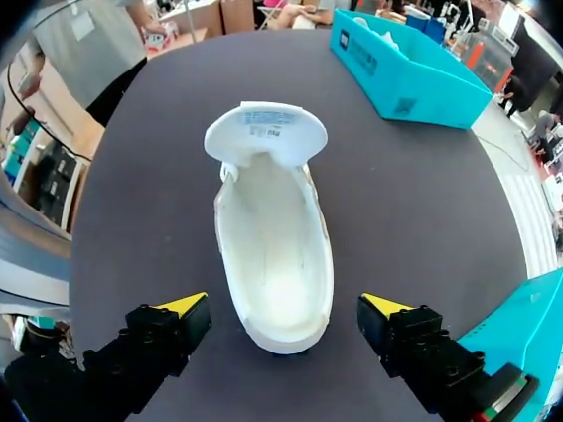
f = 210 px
In camera coordinates, the spot at (x=457, y=169) has a depth of 302 millimetres.
By my estimate, the spot at (x=203, y=241) is 255 millimetres from the camera.
The spot at (x=406, y=67) appears at a camera distance of 230 millimetres.
The spot at (x=122, y=256) sits deeper in the scene than the spot at (x=405, y=322), by 183 millimetres.
